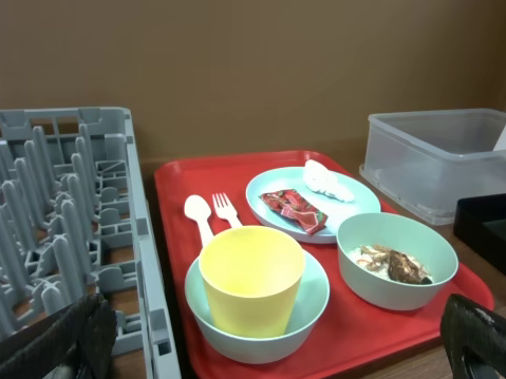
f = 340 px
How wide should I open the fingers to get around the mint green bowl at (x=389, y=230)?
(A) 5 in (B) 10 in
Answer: A
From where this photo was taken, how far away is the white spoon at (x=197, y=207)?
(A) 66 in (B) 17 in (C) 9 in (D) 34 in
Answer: B
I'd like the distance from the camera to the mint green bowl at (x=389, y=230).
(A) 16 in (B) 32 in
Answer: A
